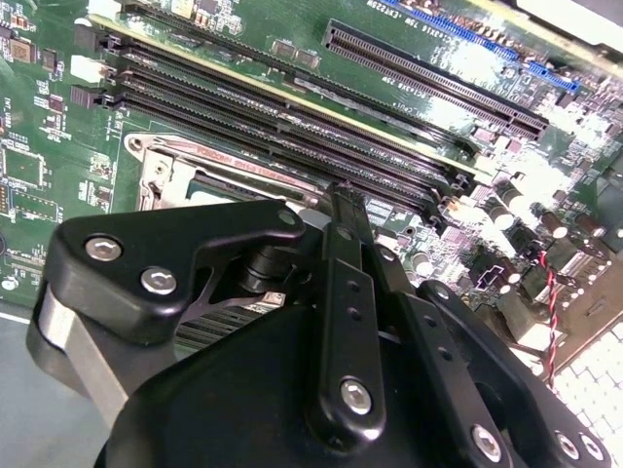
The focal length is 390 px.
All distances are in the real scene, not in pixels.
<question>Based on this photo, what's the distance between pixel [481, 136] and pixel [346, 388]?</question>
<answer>0.126 m.</answer>
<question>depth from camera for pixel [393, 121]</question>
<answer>0.145 m.</answer>
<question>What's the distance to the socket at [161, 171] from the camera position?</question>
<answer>0.160 m.</answer>
